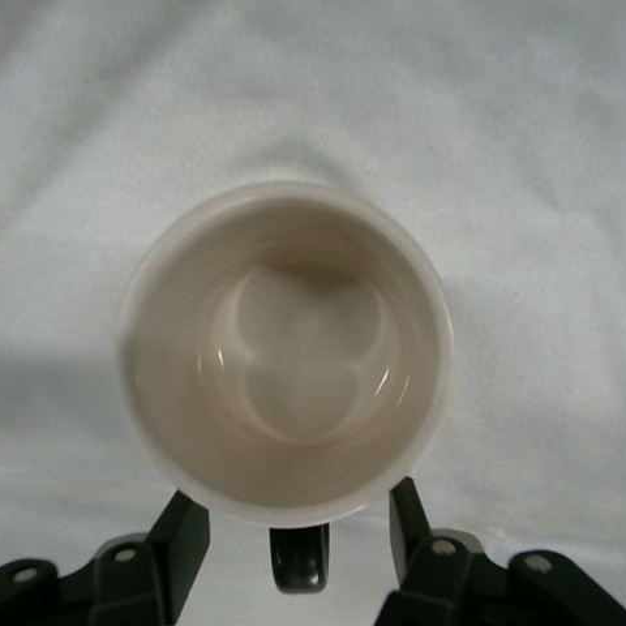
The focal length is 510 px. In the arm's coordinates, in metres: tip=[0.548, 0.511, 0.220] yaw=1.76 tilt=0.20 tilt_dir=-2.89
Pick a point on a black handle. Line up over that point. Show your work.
Black handle: pixel (300, 562)
Where the gripper would land: (298, 498)
Gap right in the image ≈ -0.001 m
Gap up in the image ≈ -0.029 m
Image right, in the arm's axes = (cos(yaw), sin(yaw)) = (cos(1.76), sin(1.76)) = (-0.188, 0.982)
Image up, in the arm's axes = (-sin(yaw), cos(yaw)) = (-0.982, -0.188)
Move = gap right × image right + gap up × image up = -0.001 × (-0.188, 0.982) + (-0.029) × (-0.982, -0.188) = (0.029, 0.004) m
New position = tip + move = (0.548, 0.511) + (0.029, 0.004) = (0.577, 0.515) m
Length of the move = √(0.029² + 0.004²) = 0.029 m
Lined up already (within 0.02 m)? 0.029 ≥ 0.02, so no
